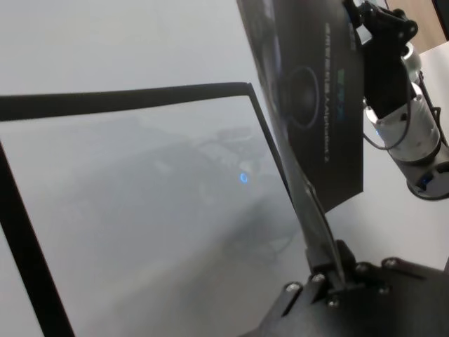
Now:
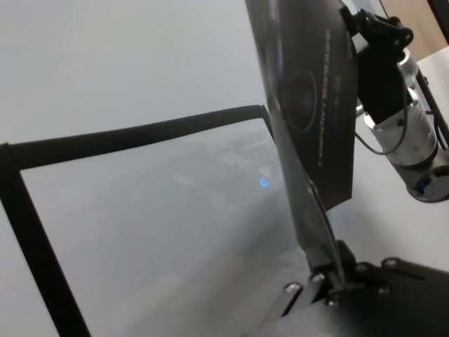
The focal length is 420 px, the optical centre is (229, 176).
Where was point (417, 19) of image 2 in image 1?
[418, 13]
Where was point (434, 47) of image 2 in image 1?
[433, 42]
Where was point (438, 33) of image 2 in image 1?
[437, 28]
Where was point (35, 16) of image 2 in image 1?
out of view
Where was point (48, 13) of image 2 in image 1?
out of view
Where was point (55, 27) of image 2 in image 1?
out of view
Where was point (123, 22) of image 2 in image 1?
out of view
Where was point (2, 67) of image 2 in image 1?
out of view
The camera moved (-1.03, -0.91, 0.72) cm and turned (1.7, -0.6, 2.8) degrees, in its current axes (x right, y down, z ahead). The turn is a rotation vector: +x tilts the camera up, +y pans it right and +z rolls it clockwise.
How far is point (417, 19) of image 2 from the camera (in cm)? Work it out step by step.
Same point in image 1: (418, 13)
Lens distortion: small
With the camera's turn undone = (418, 13) rotated by (-1.7, 0.6, -2.8) degrees = (413, 17)
Parallax in x = 413 - 417 = -4 px, too small to triangulate
Depth by eye ≈ 149.1 cm
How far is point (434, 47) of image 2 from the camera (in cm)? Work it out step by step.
Same point in image 1: (433, 42)
Lens distortion: small
With the camera's turn undone = (433, 42) rotated by (-1.7, 0.6, -2.8) degrees = (430, 45)
Parallax in x = 430 - 434 = -4 px, too small to triangulate
Depth by eye ≈ 150.9 cm
